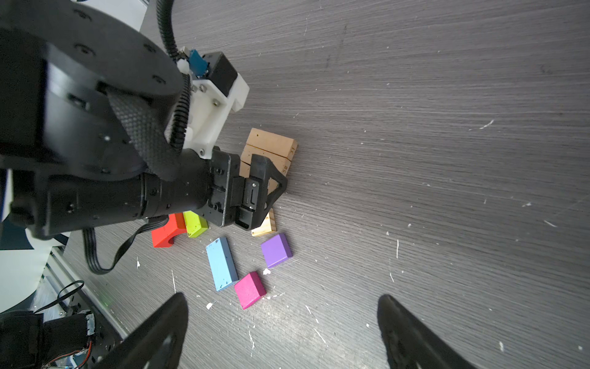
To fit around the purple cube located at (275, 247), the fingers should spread 3.3 cm.
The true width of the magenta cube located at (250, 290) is 3.3 cm.
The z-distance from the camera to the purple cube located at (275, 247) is 24.8 cm.
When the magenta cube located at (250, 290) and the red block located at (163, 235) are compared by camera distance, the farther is the red block.
